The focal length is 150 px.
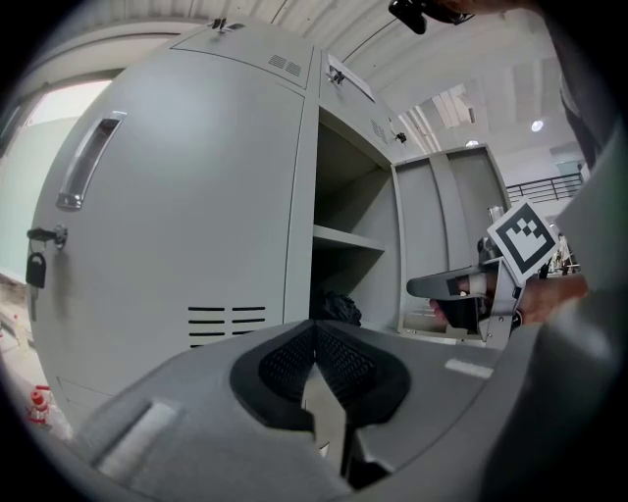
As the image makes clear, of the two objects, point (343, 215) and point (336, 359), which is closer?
point (336, 359)

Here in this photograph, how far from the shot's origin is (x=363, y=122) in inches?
11.33

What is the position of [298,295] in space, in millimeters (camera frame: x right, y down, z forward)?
(-17, 50, 154)

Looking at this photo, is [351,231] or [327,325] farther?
[351,231]

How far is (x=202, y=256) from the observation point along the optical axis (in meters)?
0.11

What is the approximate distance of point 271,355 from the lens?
2.52 inches

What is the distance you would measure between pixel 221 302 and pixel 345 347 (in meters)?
0.10

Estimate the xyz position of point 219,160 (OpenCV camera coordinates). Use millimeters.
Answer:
(-91, -86, 116)

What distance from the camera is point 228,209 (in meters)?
0.12

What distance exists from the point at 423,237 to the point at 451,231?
6.3cm

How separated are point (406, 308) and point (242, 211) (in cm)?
36.5

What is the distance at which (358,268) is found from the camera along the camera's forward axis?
0.43m

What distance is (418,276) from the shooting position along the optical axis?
287 mm

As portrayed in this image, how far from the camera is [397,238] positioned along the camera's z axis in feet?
1.09

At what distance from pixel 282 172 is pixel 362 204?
13.67 inches

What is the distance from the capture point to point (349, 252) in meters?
0.46

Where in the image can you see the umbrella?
(336,307)

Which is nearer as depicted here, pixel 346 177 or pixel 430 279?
pixel 430 279
